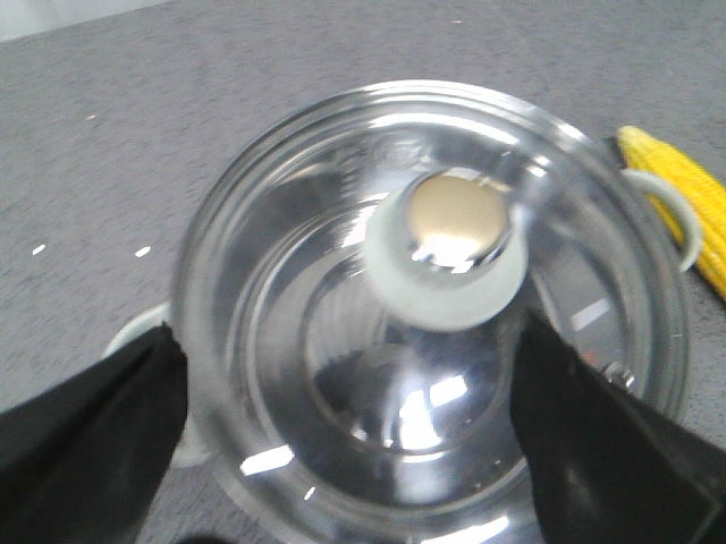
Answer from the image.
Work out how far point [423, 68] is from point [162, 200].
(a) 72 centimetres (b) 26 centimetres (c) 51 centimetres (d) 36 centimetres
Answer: b
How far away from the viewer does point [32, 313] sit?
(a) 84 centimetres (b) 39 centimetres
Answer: b
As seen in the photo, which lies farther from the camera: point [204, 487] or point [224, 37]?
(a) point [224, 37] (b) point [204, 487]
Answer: a
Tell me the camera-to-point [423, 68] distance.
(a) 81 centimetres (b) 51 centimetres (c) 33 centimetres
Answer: b
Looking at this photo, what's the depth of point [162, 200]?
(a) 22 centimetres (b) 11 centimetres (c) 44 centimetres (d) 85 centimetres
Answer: c
